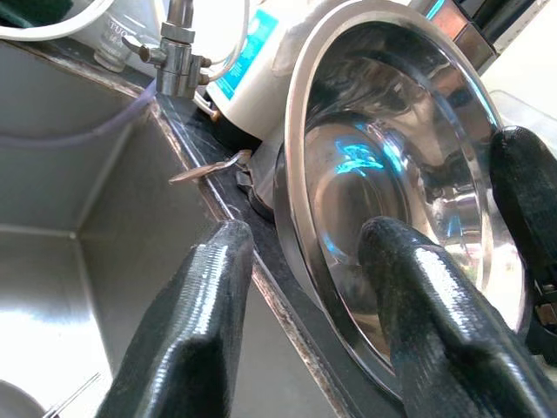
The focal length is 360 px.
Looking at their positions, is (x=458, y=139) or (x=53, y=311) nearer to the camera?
(x=458, y=139)

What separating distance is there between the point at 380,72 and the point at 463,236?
3.65 inches

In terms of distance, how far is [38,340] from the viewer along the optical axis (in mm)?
353

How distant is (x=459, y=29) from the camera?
11.24 inches

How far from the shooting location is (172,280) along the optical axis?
0.070 meters

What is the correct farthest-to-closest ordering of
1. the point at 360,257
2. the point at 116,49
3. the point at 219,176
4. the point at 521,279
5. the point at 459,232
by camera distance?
the point at 116,49, the point at 219,176, the point at 459,232, the point at 521,279, the point at 360,257

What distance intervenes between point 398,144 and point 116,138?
0.360 metres

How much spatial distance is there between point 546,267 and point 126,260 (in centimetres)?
36.8

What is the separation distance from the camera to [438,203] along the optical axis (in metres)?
0.183

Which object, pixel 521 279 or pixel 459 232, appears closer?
pixel 521 279

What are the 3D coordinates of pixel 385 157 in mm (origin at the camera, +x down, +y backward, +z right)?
(-27, -183, 55)

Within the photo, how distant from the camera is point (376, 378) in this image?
0.089 meters

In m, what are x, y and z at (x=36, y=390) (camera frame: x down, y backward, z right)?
(0.164, -0.312, -0.222)

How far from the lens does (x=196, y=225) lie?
0.309 m

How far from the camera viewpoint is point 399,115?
176mm

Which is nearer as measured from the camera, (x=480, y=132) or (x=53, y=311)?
(x=480, y=132)

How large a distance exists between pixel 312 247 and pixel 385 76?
10.9cm

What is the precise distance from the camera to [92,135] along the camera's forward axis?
404 mm

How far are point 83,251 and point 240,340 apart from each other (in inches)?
17.98

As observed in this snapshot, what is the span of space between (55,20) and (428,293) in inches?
17.15

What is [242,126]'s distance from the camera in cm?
40.5

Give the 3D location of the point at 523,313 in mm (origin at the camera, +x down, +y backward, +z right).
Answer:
(46, -152, 107)

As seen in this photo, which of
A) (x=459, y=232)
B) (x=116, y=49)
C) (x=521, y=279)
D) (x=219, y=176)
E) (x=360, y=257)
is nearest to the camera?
(x=360, y=257)
